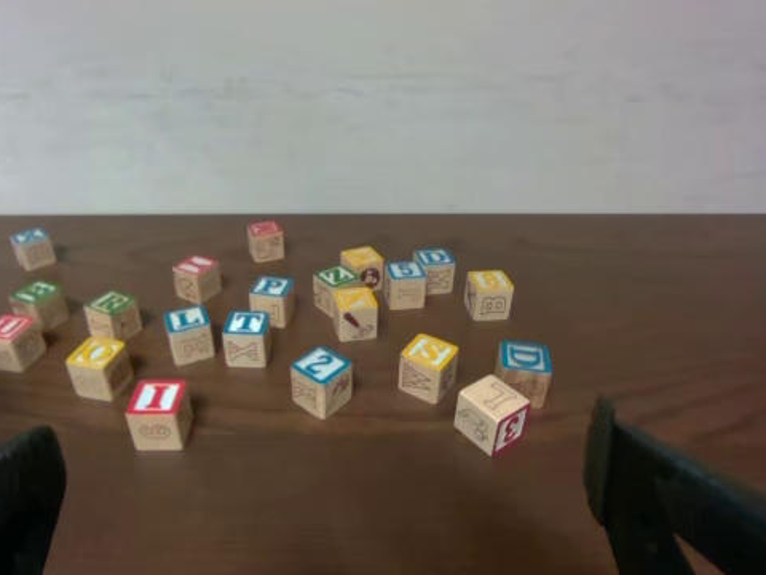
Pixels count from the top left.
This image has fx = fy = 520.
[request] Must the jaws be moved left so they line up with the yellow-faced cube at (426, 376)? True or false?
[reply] false
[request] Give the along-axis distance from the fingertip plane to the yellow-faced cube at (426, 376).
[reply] 8.4 inches
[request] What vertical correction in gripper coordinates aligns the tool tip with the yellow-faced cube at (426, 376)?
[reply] down 4.9 inches
